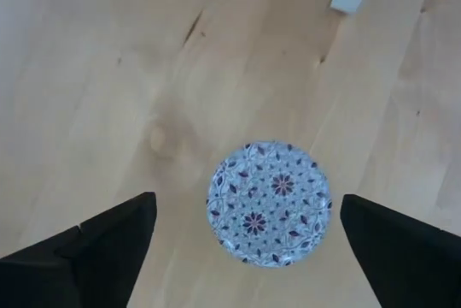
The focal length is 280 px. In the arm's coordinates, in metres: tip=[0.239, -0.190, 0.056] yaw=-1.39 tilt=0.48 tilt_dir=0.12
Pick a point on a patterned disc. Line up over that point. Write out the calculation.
Patterned disc: pixel (269, 204)
Where the gripper would land: (241, 202)
Gap right in the picture: about 0.014 m
Gap up in the picture: about -0.001 m
Picture right, in the arm's axes = (cos(yaw), sin(yaw)) = (cos(-1.39), sin(-1.39)) = (0.180, -0.984)
Picture up, in the arm's axes = (-sin(yaw), cos(yaw)) = (0.984, 0.180)
Move = gap right * picture right + gap up * picture up = 0.014 * (0.180, -0.984) + (-0.001) * (0.984, 0.180) = (0.002, -0.014) m
Target = tip + move = (0.239, -0.190) + (0.002, -0.014) = (0.241, -0.204) m
Distance to move = sqrt(0.002^2 + (-0.014)^2) = 0.014 m
Lined up already (within 0.02 m)? 0.014 < 0.02, so yes
